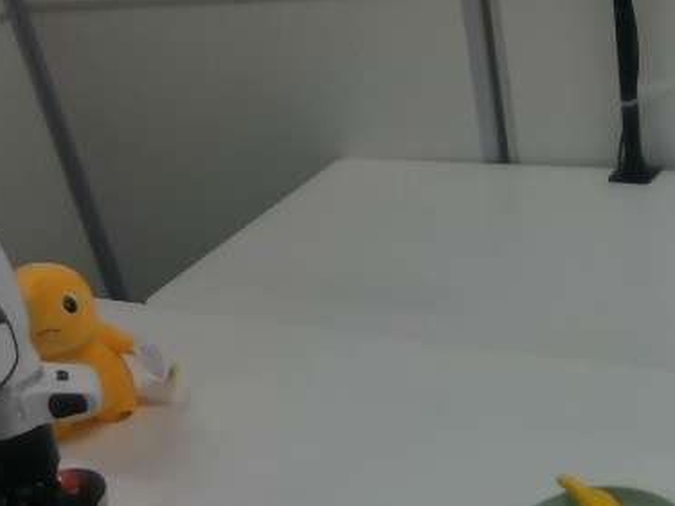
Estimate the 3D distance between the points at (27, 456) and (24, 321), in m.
0.126
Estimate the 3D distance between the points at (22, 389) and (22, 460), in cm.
7.0
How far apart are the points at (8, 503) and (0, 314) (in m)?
0.218
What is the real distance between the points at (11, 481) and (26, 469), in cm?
1.7
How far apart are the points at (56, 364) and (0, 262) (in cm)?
12.7
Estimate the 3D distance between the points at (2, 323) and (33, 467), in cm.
16.3
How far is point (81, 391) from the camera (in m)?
0.993
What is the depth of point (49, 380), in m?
0.992
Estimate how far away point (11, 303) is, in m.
0.944
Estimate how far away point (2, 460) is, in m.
0.989
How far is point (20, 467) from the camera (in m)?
0.997
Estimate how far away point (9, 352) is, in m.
0.912
